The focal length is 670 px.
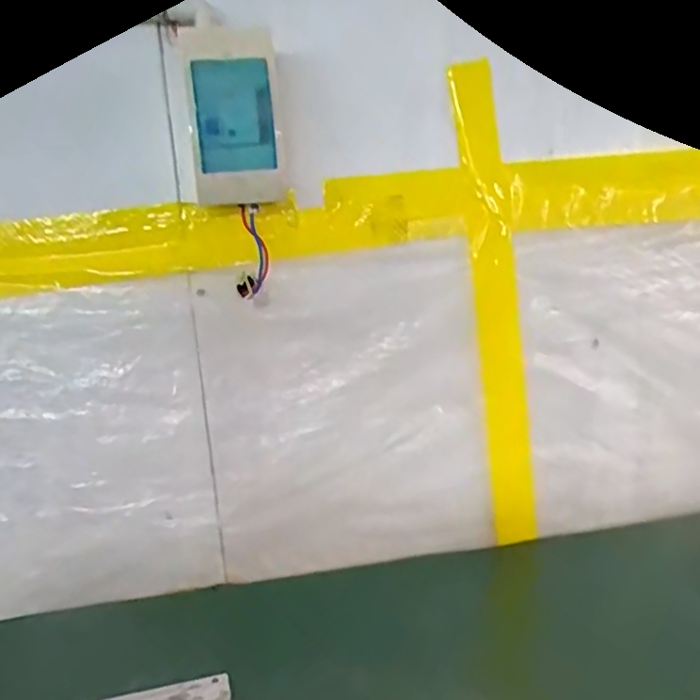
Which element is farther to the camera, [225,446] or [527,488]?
[527,488]

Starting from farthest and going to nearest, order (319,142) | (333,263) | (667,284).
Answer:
(667,284), (333,263), (319,142)

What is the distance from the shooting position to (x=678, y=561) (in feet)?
2.32

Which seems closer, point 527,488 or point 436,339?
point 436,339

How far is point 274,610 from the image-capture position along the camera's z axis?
626 millimetres

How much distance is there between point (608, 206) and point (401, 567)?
40.9cm

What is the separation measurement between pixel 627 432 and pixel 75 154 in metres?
0.60

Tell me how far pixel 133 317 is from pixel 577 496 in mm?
499

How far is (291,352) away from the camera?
24.90 inches

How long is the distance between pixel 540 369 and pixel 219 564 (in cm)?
38.4

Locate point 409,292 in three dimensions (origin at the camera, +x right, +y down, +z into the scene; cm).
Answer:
(5.7, -5.6, 64.6)

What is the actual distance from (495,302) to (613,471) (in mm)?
238

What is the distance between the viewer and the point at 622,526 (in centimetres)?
70.9

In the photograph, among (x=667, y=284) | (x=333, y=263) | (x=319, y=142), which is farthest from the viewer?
(x=667, y=284)

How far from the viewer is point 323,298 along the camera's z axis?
0.63 meters

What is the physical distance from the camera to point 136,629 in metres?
0.63

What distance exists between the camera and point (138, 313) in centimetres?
57.9

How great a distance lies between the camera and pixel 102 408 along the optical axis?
609mm

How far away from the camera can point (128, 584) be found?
2.128 ft

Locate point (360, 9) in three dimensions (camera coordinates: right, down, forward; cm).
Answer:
(0.9, -27.2, 53.8)

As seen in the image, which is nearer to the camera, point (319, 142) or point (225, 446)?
point (319, 142)

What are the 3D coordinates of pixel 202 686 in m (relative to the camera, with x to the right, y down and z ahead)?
(-0.109, 0.248, 0.496)

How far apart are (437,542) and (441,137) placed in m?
0.40
